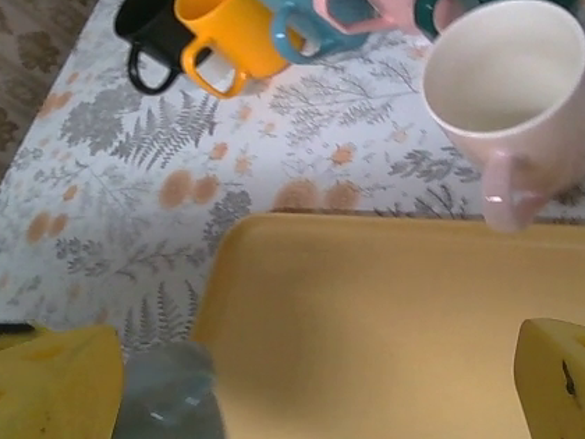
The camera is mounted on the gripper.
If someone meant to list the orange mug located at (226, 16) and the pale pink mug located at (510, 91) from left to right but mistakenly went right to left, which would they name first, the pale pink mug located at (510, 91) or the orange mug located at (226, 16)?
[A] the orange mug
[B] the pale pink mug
[B]

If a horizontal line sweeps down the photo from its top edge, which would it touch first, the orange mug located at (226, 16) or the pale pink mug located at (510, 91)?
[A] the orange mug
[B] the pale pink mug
[A]

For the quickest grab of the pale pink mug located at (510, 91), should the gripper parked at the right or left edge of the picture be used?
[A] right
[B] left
[A]

